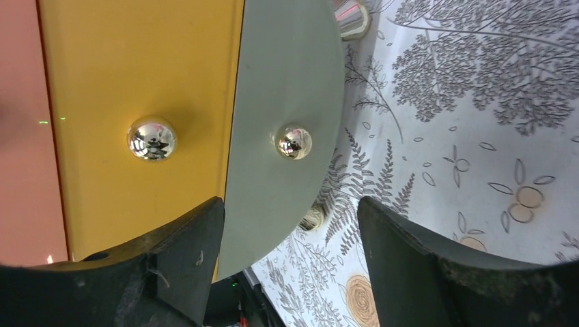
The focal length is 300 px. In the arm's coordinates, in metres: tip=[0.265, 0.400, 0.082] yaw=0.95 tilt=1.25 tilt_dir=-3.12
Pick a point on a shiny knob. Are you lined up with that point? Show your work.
Shiny knob: pixel (151, 137)
Where the gripper would land if lowered straight down: (397, 194)
Gap right in the picture ≈ -0.018 m
Gap up in the picture ≈ 0.032 m
Picture right, in the arm's axes = (cos(yaw), sin(yaw)) = (cos(0.95), sin(0.95)) = (0.582, 0.813)
Picture up, in the arm's axes = (-sin(yaw), cos(yaw)) = (-0.813, 0.582)
Move = gap right · picture right + gap up · picture up = -0.018 · (0.582, 0.813) + 0.032 · (-0.813, 0.582) = (-0.036, 0.004) m
New position = tip + move = (0.265, 0.400) + (-0.036, 0.004) = (0.229, 0.404) m
Distance to move = √((-0.036)² + 0.004²) = 0.036 m
Lined up (within 0.02 m)? 0.036 ≥ 0.02, so no
